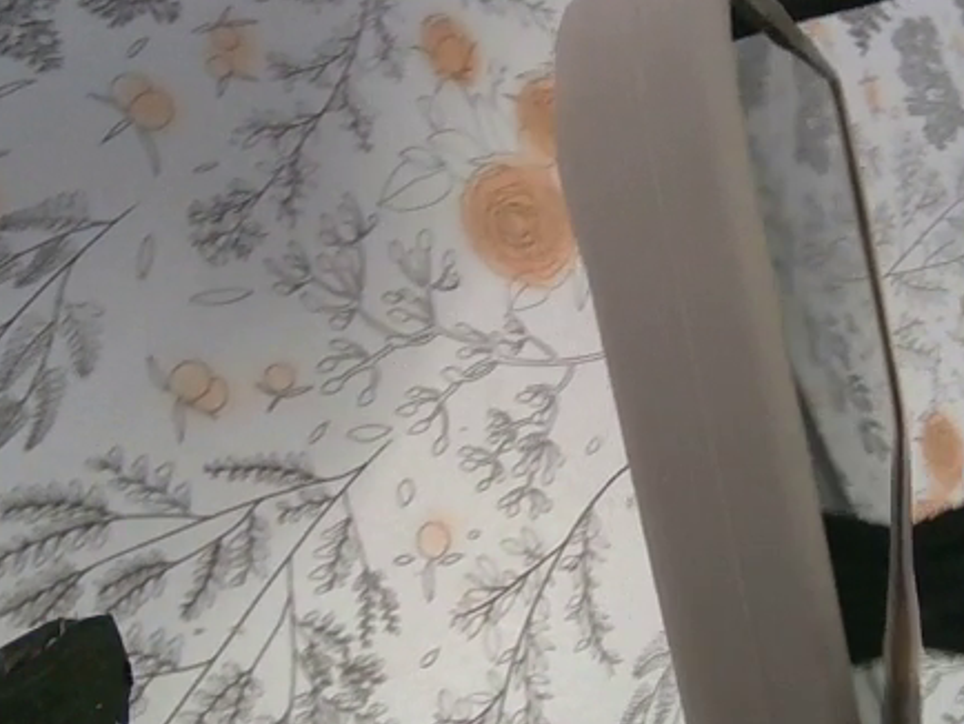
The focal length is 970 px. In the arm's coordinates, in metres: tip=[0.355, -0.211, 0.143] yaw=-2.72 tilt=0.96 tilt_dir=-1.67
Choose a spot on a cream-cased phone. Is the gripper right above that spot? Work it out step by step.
Cream-cased phone: at (707, 147)
Where the gripper would land: (205, 676)
Gap right in the image ≈ -0.009 m (as if seen from straight overhead; perspective puts the point's pixel right of the landing spot)
Gap up in the image ≈ 0.041 m
Image right, in the arm's axes = (cos(yaw), sin(yaw)) = (cos(-2.72), sin(-2.72)) = (-0.912, -0.409)
Image up, in the arm's axes = (-sin(yaw), cos(yaw)) = (0.409, -0.912)
Move = gap right * image right + gap up * image up = -0.009 * (-0.912, -0.409) + 0.041 * (0.409, -0.912) = (0.025, -0.034) m
Target = tip + move = (0.355, -0.211) + (0.025, -0.034) = (0.380, -0.245) m
Distance to move = sqrt(0.025^2 + (-0.034)^2) = 0.042 m
Lined up (within 0.02 m)? 0.042 >= 0.02, so no
